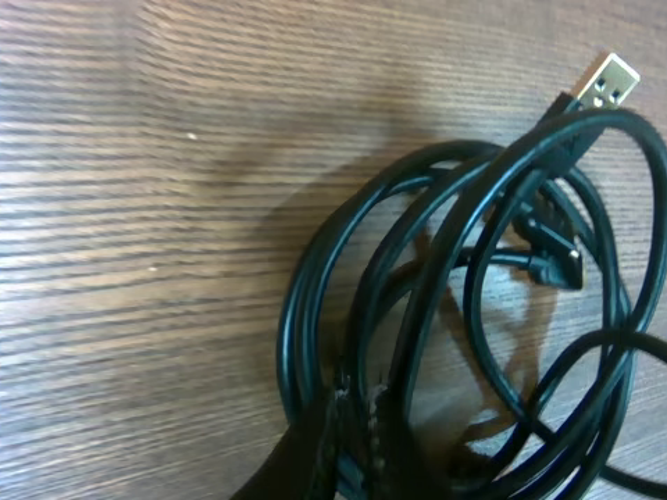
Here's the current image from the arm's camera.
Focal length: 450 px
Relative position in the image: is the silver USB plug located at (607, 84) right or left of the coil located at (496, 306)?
right

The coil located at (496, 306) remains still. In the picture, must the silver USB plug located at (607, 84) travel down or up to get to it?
down

